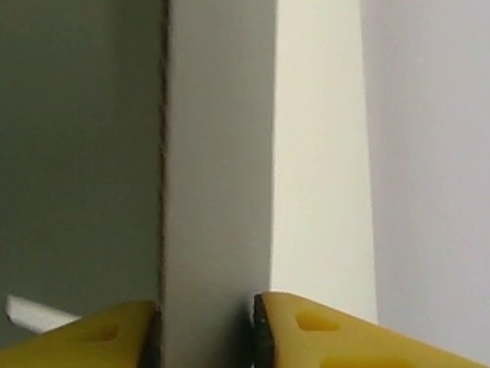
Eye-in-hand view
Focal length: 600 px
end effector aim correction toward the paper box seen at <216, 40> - Right by 0.1 cm; up by 4.6 cm
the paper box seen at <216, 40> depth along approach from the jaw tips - 0.5 cm
